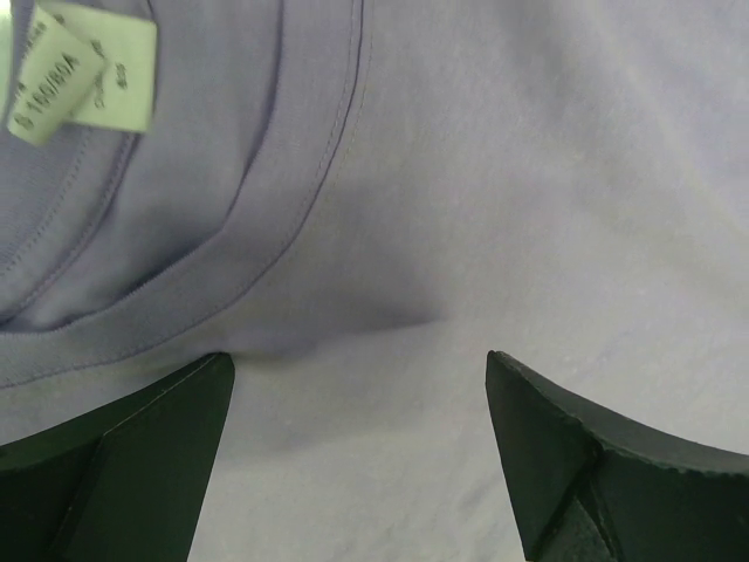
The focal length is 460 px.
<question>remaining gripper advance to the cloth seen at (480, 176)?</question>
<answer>Roughly 1.8 inches.</answer>
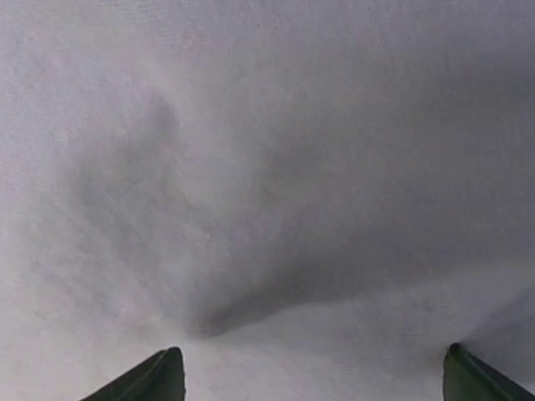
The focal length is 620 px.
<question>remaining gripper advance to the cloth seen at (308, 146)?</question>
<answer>Roughly 0.8 inches.</answer>
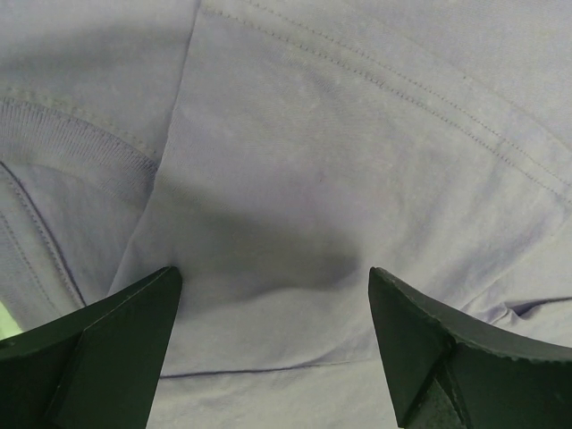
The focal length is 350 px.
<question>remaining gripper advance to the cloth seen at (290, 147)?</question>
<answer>Roughly 1.3 inches.</answer>
